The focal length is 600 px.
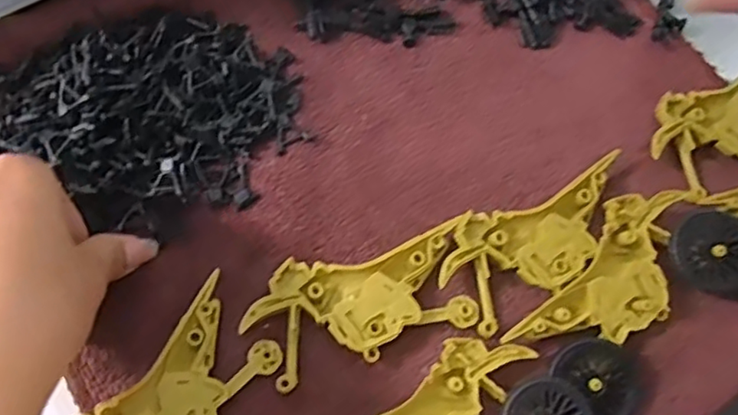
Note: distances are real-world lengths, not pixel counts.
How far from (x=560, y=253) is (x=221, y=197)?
0.524ft

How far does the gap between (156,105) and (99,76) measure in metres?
0.030

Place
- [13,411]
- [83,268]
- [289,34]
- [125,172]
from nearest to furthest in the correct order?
1. [13,411]
2. [83,268]
3. [125,172]
4. [289,34]

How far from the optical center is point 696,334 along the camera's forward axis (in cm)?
27.3

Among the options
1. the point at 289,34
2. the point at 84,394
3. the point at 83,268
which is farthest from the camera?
the point at 289,34

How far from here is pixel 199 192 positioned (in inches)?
11.15

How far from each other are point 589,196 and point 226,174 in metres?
0.173

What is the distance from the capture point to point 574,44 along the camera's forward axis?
32.8 centimetres

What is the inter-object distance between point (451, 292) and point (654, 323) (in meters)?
0.091

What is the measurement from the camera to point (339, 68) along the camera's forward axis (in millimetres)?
314

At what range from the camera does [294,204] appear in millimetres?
284

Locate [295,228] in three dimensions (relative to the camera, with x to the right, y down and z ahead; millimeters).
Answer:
(-34, 10, 282)

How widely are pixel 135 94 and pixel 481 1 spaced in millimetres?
189

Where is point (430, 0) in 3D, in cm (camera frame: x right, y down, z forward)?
(3.4, -11.4, 33.2)

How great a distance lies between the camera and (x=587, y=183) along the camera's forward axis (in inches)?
11.32

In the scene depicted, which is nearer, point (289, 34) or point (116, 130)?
point (116, 130)

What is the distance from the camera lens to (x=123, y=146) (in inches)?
10.92

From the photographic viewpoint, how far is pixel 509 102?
314 millimetres

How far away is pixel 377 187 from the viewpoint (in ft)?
0.962

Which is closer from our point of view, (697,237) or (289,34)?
(697,237)

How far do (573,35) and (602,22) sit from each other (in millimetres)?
18

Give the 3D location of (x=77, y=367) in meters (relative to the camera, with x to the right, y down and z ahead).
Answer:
(-0.124, 0.068, 0.256)

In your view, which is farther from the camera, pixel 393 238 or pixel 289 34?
pixel 289 34
